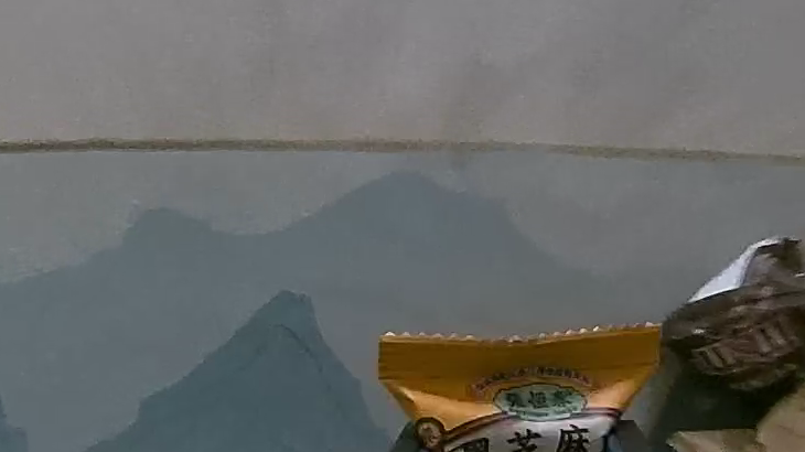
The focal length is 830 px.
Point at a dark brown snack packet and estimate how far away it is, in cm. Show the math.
Pixel: (751, 330)
Edges: (716, 276), (799, 373)
Apparent span = √((799 - 716)² + (373 - 276)²) = 128 px
True span ≈ 3.8 cm
Distance = focal length × true span / apparent span = 830 × 3.8 / 128 = 24.6 cm
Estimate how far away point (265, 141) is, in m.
0.272
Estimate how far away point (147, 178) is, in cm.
26.6
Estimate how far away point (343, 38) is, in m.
0.284
